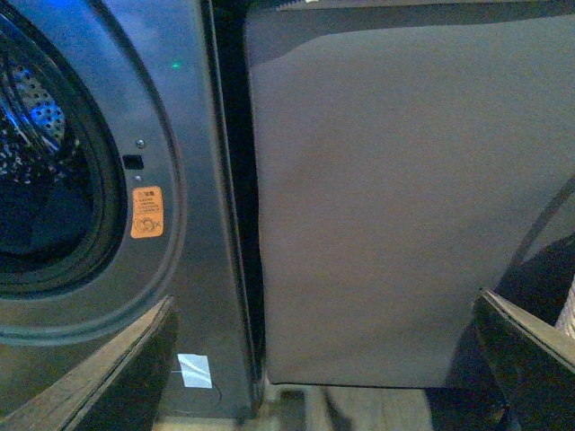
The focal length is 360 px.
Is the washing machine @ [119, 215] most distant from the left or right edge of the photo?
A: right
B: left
A: right

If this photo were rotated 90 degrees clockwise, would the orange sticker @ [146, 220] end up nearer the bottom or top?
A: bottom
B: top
B: top

